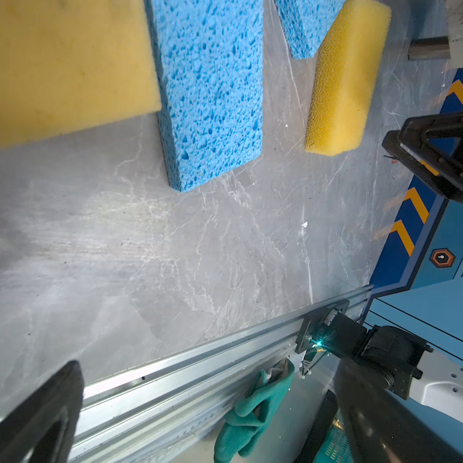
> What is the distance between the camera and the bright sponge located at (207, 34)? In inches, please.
5.3 in
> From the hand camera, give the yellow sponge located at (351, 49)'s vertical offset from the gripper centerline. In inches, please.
4.5 in up
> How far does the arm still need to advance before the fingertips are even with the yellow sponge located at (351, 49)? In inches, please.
7.2 in
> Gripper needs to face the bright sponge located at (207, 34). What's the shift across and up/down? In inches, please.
0.0 in right, 4.4 in up
